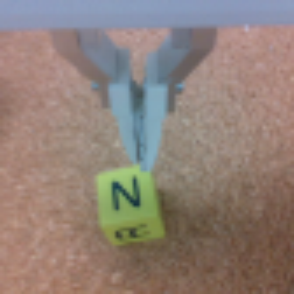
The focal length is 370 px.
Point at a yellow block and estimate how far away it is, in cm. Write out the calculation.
Position in the image: (127, 211)
Edge pixels: (119, 173), (135, 238)
Span in pixels = √((135 - 119)² + (238 - 173)²) = 67 px
Physical span ≈ 3.9 cm
Distance = focal length × physical span / span in pixels = 370 × 3.9 / 67 = 21.5 cm
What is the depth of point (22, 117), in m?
0.299
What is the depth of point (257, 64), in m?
0.290
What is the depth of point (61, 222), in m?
0.244
